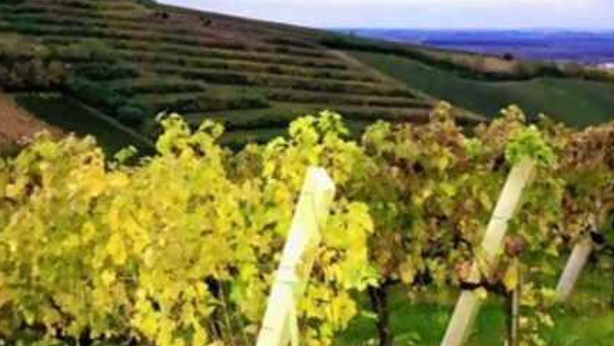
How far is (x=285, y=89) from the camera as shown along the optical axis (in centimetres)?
6951

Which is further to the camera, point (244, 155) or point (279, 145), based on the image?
point (244, 155)

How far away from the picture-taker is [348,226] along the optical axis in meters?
8.36

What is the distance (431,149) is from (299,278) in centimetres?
496

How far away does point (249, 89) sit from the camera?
6691 cm

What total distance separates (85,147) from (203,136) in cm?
103

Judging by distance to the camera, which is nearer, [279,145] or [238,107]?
[279,145]

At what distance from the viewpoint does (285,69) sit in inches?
3046

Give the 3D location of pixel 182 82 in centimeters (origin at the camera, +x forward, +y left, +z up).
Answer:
(6319, 682, 497)

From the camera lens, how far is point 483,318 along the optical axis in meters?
15.7

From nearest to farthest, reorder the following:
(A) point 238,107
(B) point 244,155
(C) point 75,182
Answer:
(C) point 75,182, (B) point 244,155, (A) point 238,107

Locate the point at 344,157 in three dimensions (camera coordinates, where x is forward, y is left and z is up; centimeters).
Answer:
(1127, -37, 15)

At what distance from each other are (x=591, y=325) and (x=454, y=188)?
3517mm

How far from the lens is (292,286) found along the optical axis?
783cm

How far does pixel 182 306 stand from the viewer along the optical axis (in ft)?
30.4

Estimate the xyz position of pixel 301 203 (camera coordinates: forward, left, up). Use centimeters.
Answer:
(783, 4, -21)

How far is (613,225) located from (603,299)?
1030 centimetres

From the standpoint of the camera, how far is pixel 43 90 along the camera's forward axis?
166 feet

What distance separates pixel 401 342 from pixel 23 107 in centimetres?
3443

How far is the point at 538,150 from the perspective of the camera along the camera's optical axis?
36.8 feet

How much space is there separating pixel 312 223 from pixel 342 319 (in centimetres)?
136

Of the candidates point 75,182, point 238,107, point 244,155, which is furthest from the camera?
point 238,107

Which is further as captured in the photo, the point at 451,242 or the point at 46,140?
the point at 451,242
